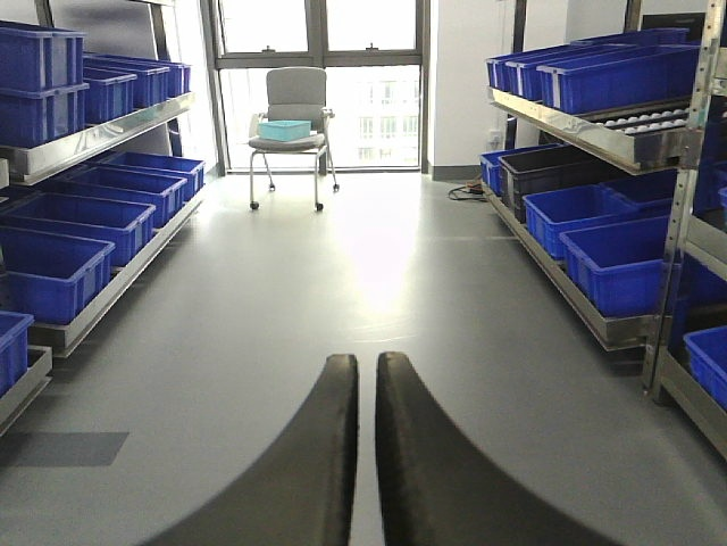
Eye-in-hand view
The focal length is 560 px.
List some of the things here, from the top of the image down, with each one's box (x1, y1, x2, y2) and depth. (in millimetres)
blue plastic crate: [0, 20, 85, 92]; 1505 mm
blue plastic crate: [570, 27, 688, 46]; 2760 mm
blue plastic crate: [537, 46, 699, 114]; 1897 mm
blue plastic crate: [93, 53, 191, 97]; 3003 mm
blue plastic crate: [84, 56, 169, 108]; 2533 mm
gray office chair: [249, 67, 340, 212]; 3991 mm
blue plastic crate: [84, 67, 137, 124]; 2078 mm
blue plastic crate: [0, 83, 89, 148]; 1556 mm
teal box: [258, 121, 311, 141]; 3678 mm
blue plastic crate: [481, 143, 562, 196]; 3119 mm
black plastic crate: [500, 146, 628, 223]; 2487 mm
blue plastic crate: [89, 152, 204, 201]; 3208 mm
blue plastic crate: [50, 166, 187, 228]; 2628 mm
blue plastic crate: [524, 185, 638, 260]; 2466 mm
blue plastic crate: [0, 193, 154, 266]; 2188 mm
blue plastic crate: [560, 216, 668, 317]; 1668 mm
blue plastic crate: [0, 226, 115, 324]; 2012 mm
blue plastic crate: [684, 326, 727, 410]; 1417 mm

